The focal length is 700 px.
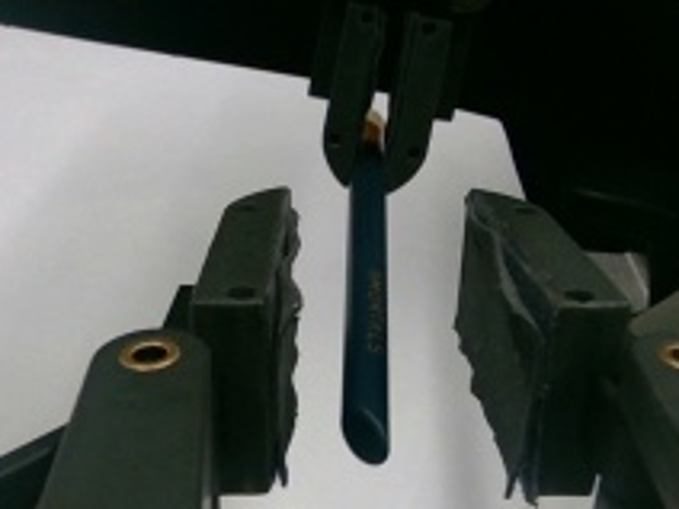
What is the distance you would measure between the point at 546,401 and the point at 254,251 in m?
0.042

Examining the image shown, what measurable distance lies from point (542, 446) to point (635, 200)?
15.77 inches

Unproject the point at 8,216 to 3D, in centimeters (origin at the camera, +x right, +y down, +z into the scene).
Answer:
(-15.6, -1.8, 32.5)

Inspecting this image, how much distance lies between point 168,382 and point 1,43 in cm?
49.5

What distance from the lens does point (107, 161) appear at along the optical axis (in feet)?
1.251

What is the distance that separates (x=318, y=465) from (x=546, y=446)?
16.5cm

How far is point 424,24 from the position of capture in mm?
158

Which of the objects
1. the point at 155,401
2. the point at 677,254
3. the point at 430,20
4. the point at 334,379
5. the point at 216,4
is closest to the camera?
the point at 155,401

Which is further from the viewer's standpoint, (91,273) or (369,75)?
(91,273)

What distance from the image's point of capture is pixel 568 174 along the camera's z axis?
18.55 inches

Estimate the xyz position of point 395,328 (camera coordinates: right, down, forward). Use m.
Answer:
(0.025, 0.033, 0.308)

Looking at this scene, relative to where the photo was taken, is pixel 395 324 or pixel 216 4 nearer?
pixel 395 324

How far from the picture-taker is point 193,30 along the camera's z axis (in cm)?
76.8

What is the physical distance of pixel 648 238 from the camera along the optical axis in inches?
17.79

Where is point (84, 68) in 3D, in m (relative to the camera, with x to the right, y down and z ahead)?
(-0.173, -0.126, 0.473)

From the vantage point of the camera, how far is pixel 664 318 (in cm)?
39.3

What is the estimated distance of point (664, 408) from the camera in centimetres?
6.7

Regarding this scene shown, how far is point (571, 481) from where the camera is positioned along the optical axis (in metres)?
0.087

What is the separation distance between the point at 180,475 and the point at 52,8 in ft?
2.877

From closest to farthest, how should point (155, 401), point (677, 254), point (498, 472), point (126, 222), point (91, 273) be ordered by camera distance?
point (155, 401) → point (498, 472) → point (91, 273) → point (126, 222) → point (677, 254)

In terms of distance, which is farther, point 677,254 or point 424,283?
point 677,254

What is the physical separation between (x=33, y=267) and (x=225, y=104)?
204mm

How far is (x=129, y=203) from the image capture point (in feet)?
1.156
